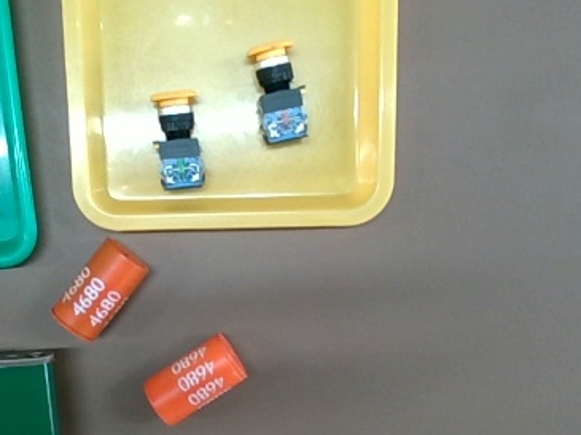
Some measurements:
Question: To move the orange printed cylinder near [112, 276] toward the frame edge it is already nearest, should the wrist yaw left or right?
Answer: right

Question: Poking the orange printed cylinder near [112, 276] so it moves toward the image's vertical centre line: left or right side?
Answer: left

